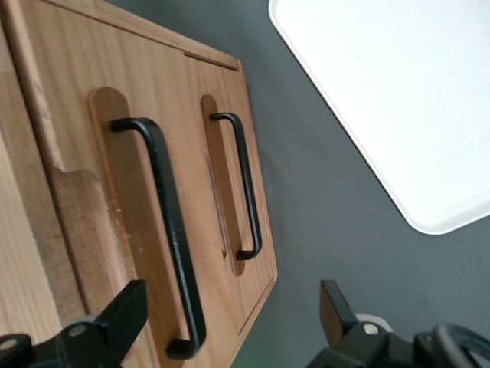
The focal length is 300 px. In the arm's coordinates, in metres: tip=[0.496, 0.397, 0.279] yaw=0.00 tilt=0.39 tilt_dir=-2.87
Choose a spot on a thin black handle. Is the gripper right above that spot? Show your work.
Thin black handle: pixel (181, 349)
Where the gripper would land: (318, 175)
Gap right in the image ≈ -0.051 m
Gap up in the image ≈ -0.075 m
Image right, in the arm's axes = (cos(yaw), sin(yaw)) = (cos(0.00), sin(0.00)) = (1.000, 0.000)
Image up, in the arm's axes = (-sin(yaw), cos(yaw)) = (0.000, 1.000)
Move = gap right × image right + gap up × image up = -0.051 × (1.000, 0.000) + (-0.075) × (0.000, 1.000) = (-0.051, -0.075) m
Goal = tip + move = (0.496, 0.397) + (-0.051, -0.075) = (0.445, 0.322) m
Length of the move = √((-0.051)² + (-0.075)²) = 0.091 m
Lined up (within 0.02 m)? 0.091 ≥ 0.02, so no
